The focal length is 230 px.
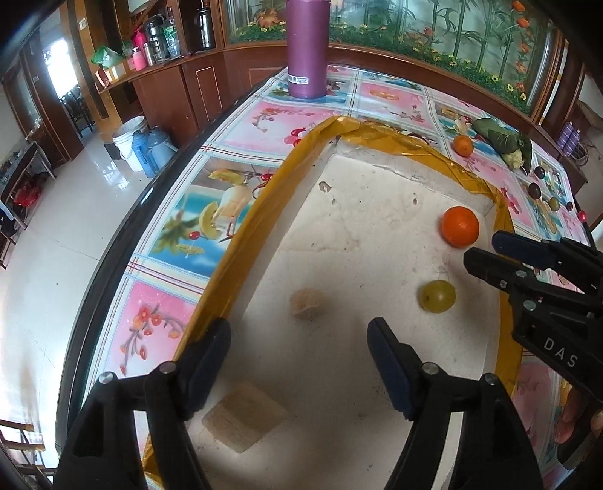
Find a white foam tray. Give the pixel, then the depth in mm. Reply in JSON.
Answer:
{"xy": [286, 177], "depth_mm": 141}

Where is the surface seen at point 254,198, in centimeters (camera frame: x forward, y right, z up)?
(19.4, -3.7, 5.3)

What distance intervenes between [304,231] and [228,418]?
0.436ft

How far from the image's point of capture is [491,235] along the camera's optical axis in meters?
0.16

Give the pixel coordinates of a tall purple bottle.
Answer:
(307, 49)

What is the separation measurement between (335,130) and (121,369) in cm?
26.1

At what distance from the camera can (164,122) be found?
111.3 cm

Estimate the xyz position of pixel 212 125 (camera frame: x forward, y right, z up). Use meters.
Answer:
(0.247, -0.109, 0.172)

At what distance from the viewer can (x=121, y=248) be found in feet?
0.55

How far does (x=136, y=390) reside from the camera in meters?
0.06

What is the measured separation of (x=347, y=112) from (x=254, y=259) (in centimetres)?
27.0

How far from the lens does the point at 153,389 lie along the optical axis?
5.8 cm

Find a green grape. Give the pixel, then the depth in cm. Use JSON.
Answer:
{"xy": [436, 296], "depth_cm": 12.9}

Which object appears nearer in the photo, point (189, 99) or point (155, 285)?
point (155, 285)

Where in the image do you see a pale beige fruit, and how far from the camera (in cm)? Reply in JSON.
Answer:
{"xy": [307, 303], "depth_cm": 12.8}

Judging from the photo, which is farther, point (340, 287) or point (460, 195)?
point (460, 195)

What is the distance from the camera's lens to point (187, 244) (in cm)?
17.0

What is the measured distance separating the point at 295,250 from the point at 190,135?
143.5 centimetres

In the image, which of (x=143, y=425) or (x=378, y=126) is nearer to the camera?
(x=143, y=425)

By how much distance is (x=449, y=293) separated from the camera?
0.422ft

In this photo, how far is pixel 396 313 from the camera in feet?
0.47
